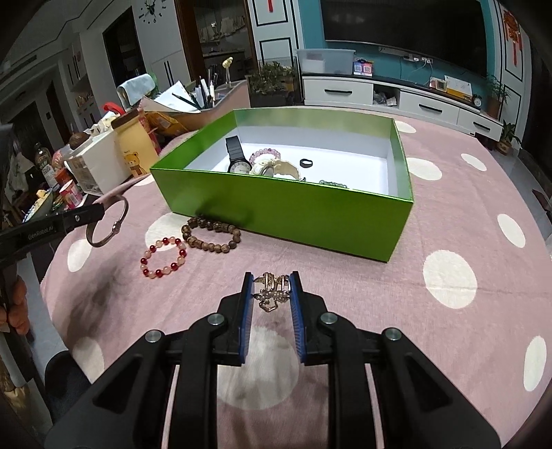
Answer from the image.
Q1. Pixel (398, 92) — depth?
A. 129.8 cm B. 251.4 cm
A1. A.

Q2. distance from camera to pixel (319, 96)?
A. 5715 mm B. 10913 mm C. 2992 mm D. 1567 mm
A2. D.

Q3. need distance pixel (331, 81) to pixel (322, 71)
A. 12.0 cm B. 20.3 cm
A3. A.

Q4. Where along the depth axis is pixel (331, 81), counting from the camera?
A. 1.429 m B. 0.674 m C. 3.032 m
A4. A.

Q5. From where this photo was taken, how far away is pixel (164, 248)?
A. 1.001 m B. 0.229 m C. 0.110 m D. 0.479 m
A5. B.

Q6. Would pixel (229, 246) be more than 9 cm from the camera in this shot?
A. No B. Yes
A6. B.

